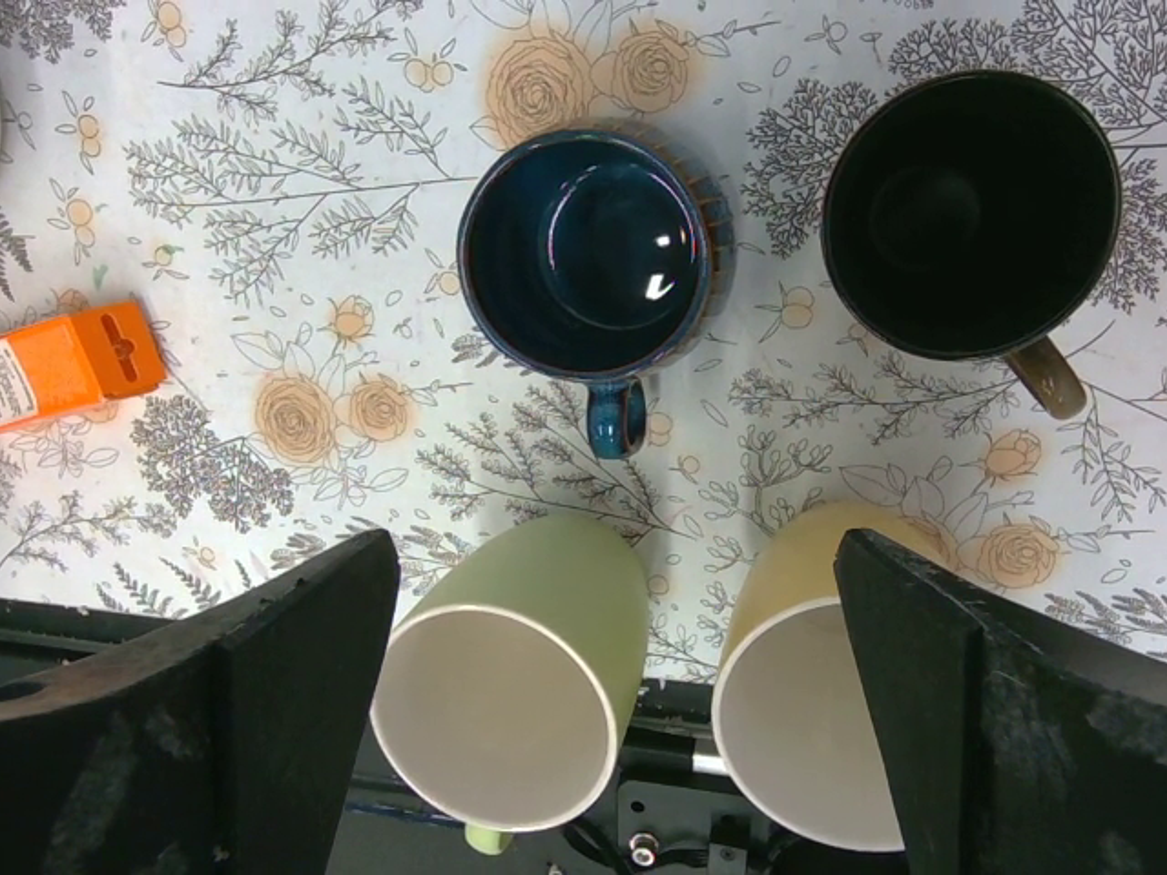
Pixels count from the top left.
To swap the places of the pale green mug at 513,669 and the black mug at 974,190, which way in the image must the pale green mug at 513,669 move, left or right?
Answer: right
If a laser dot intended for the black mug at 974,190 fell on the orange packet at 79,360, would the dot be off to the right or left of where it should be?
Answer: left
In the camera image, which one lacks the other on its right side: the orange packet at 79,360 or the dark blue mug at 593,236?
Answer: the dark blue mug
